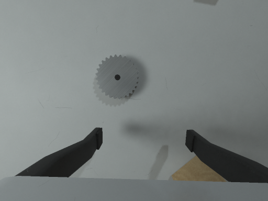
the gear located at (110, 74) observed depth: 13.9 cm
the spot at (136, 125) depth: 15.8 cm
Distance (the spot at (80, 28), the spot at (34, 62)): 6.9 cm
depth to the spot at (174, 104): 15.5 cm
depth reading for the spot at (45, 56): 14.5 cm
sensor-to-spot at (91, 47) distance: 14.5 cm
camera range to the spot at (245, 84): 15.2 cm
